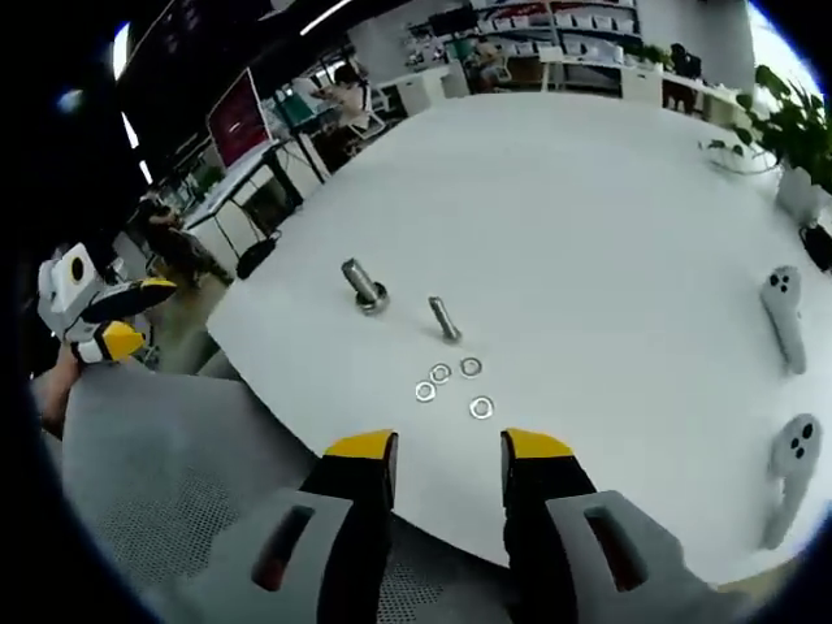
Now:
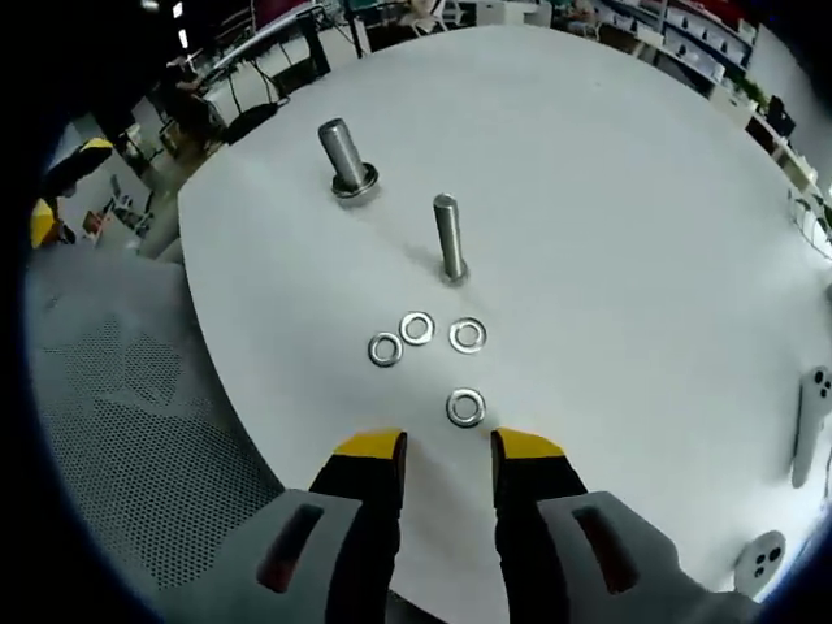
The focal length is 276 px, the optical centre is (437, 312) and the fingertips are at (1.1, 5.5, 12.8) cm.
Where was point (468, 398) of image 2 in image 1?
[482, 403]
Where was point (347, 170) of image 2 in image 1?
[366, 292]
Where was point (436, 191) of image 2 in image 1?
[425, 288]
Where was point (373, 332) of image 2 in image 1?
[415, 383]
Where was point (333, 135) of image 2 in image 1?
[353, 273]
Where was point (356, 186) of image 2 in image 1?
[374, 300]
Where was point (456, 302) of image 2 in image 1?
[459, 352]
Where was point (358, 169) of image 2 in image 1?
[373, 289]
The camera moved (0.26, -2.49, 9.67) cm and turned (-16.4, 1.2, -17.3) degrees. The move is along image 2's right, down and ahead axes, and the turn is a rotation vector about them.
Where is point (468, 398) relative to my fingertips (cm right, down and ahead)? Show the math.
In image 1: (482, 403)
Lens distortion: small
Corrected for the turn = (482, 403) rotated by (16.4, -1.2, 17.3) degrees = (458, 330)
Disparity in y = 330 − 398 = -68 px
Pixels from centre = 330 − 312 = 18 px
Depth = (focal length × move down − pixels from centre × move ahead) ÷ disparity = (276 × (-2.49) − 18 × 9.67) ÷ (-68) = (-687.24 − 174.06) ÷ (-68) = -861.3 ÷ (-68) = 12.7 cm
Right of the camera ≈ 1.5 cm
Down from the camera ≈ 4.1 cm
Offset = (right, down, depth) − fingertips = (1.5, 4.1, 12.7) − (1.1, 5.5, 12.8) = (0.4, -1.4, -0.1) cm
Would the fingertips close on that exact spot? maybe
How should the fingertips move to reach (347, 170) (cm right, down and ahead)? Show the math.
In image 1: (366, 292)
Lens distortion: too large to triangulate
Estimated depth ≈ 16.4 cm
Right of the camera ≈ -6.1 cm
Down from the camera ≈ -9.7 cm
Offset = (right, down, depth) − fingertips = (-6.1, -9.7, 16.4) − (1.1, 5.5, 12.8) = (-7.2, -15.2, 3.6) cm
Would the fingertips close on that exact spot? no
